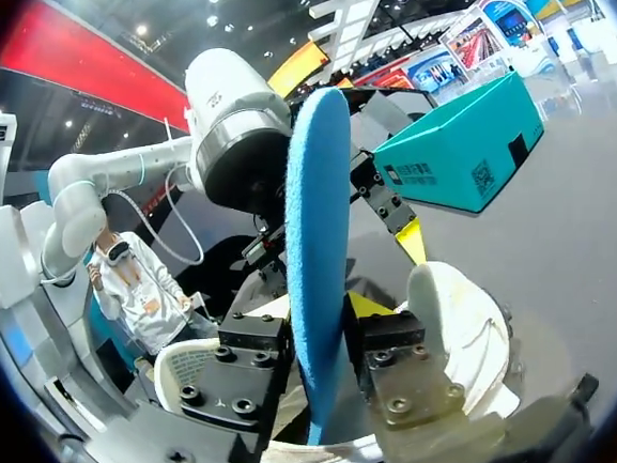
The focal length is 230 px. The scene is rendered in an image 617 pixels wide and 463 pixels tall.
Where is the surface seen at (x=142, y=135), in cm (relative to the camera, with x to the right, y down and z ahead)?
(-441.4, -237.7, 438.4)

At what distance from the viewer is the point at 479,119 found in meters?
0.232

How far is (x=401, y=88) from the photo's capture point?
2292mm

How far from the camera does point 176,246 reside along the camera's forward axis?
2.524m

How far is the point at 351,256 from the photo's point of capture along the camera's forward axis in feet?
1.544

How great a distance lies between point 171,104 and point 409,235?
6.397 meters

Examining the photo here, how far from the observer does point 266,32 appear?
13.246 feet

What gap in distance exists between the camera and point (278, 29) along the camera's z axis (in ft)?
13.412

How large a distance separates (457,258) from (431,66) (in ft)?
25.349

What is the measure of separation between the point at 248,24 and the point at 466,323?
6.225m

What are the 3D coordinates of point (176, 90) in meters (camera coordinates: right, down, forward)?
(-3.389, -3.418, 4.170)

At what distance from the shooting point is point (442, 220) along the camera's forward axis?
0.333 m

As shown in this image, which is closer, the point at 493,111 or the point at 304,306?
the point at 304,306

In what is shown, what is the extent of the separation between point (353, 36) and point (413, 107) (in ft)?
16.568

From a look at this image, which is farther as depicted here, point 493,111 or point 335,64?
point 335,64

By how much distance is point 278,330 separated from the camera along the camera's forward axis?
0.252 ft

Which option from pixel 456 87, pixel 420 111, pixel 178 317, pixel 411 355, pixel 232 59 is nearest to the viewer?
pixel 411 355

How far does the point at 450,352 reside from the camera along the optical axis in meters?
0.071

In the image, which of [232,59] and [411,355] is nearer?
[411,355]

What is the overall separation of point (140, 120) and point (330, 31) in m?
5.762

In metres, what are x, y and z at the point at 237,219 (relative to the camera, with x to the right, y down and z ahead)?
(-0.833, -0.130, 2.587)

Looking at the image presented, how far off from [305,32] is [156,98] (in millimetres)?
4366

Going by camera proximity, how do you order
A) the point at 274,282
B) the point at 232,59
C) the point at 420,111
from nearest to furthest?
the point at 274,282 → the point at 232,59 → the point at 420,111
